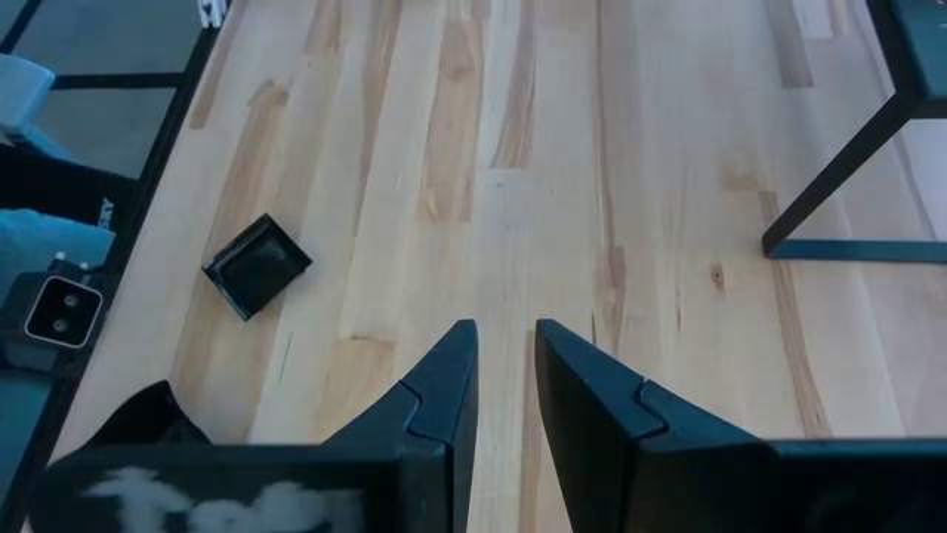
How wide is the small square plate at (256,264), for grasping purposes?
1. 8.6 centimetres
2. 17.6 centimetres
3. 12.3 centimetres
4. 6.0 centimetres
4

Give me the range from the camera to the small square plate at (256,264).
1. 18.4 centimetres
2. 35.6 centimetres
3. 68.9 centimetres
2

